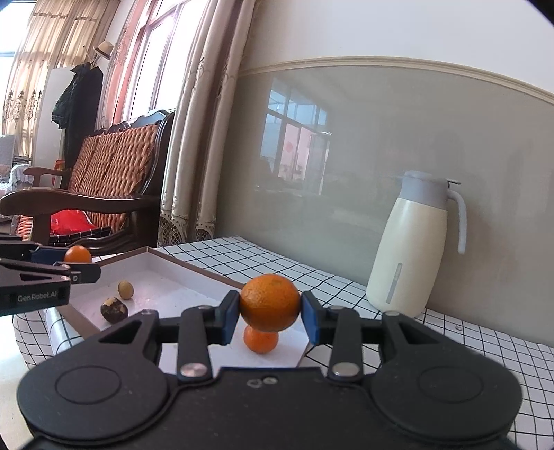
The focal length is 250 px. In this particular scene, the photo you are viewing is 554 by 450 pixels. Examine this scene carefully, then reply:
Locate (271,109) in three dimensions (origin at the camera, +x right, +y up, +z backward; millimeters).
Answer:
(-1, 382, -718)

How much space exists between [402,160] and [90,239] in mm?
988

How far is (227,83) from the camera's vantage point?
70.0 centimetres

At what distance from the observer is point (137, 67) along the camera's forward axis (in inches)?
61.11

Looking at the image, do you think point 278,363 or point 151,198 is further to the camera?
point 151,198

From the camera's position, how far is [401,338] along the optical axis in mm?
70

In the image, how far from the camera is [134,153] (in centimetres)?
94.2

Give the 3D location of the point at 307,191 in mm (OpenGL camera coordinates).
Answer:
(94, 118, -673)

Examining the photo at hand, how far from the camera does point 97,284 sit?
34.7 centimetres

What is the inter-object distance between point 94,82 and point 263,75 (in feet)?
6.505

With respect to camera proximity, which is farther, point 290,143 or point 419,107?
point 290,143

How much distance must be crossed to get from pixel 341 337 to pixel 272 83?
0.813 meters

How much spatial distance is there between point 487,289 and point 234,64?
937 mm

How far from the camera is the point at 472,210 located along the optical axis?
1.412 feet

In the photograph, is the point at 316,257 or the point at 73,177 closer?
the point at 316,257

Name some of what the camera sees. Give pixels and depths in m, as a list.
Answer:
- small mandarin [260, 341]: 0.291 m

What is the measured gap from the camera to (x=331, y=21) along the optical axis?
571 millimetres

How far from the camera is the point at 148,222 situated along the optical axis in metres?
0.858
